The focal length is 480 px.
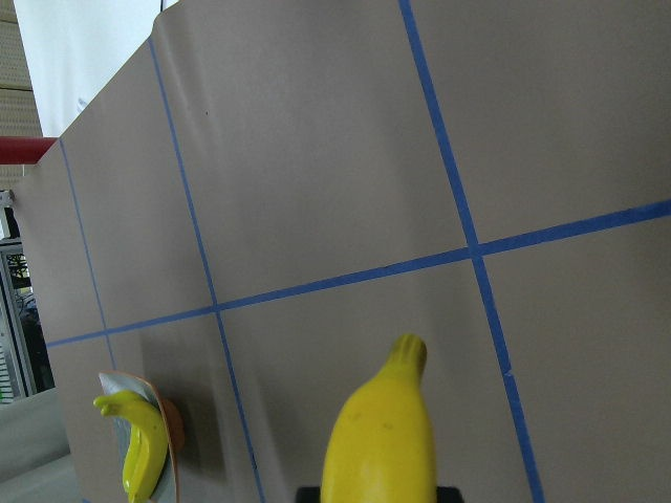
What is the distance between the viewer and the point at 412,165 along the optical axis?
1.414ft

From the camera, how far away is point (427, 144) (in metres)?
0.418

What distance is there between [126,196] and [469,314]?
24.57 inches

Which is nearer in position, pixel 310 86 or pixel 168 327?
pixel 310 86

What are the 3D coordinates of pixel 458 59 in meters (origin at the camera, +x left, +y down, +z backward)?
(-0.099, -0.153, -0.388)

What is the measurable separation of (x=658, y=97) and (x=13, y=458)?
6.371 feet

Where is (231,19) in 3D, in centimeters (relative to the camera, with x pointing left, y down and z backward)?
(12.2, -27.0, -56.4)

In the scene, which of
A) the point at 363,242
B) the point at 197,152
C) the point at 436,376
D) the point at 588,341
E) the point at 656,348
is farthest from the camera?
the point at 197,152

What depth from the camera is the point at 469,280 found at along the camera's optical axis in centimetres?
41.0

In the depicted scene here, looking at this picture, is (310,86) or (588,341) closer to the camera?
(588,341)

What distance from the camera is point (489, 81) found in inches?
14.74

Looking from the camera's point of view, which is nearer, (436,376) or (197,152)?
(436,376)

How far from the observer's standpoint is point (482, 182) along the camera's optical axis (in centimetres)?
39.0

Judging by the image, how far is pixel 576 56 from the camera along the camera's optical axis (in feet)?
1.089

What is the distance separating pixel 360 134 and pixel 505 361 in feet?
0.796

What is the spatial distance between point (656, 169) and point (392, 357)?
0.243 meters

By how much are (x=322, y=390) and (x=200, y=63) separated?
43.2cm

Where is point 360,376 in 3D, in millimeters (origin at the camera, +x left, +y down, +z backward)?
(-26, 134, -510)

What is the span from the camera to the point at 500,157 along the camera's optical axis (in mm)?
377

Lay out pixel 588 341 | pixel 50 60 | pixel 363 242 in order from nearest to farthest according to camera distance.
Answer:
pixel 588 341, pixel 363 242, pixel 50 60

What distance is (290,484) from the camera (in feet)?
2.023

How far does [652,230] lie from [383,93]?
0.243 m

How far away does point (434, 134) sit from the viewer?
1.351 ft
